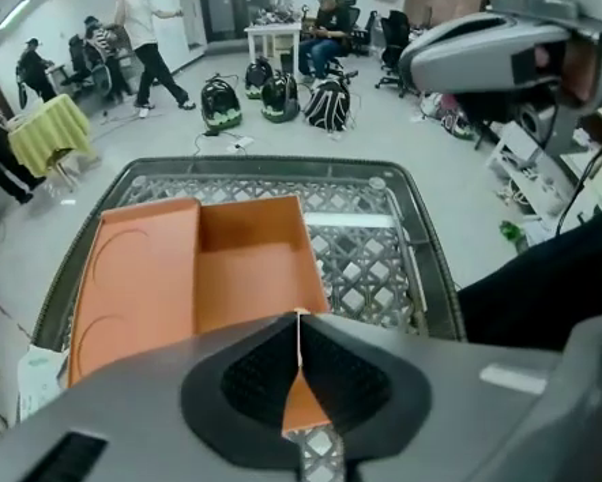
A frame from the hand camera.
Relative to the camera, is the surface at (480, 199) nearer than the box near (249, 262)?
No.

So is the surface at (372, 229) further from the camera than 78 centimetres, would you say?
No.

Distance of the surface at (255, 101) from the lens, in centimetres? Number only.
190.2

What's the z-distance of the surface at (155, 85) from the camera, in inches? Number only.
95.9

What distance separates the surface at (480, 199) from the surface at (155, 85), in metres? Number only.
4.660

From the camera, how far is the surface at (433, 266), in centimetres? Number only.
27.9

